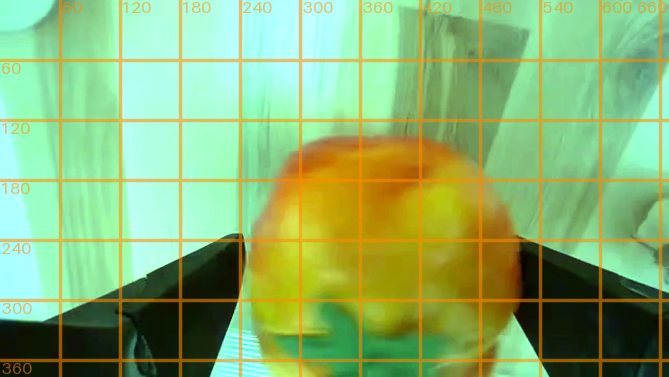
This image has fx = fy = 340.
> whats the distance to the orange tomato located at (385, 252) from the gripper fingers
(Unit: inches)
Around 1.4 in.
